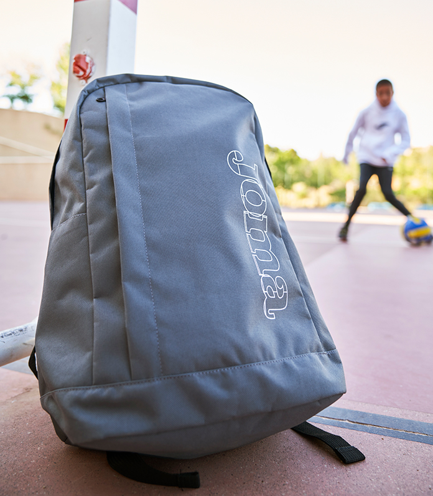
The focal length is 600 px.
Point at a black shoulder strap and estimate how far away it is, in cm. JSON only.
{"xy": [148, 472], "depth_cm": 62.6}
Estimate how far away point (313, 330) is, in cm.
70.4
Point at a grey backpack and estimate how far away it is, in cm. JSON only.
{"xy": [175, 280], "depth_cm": 63.7}
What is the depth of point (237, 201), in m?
0.72
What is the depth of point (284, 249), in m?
0.75
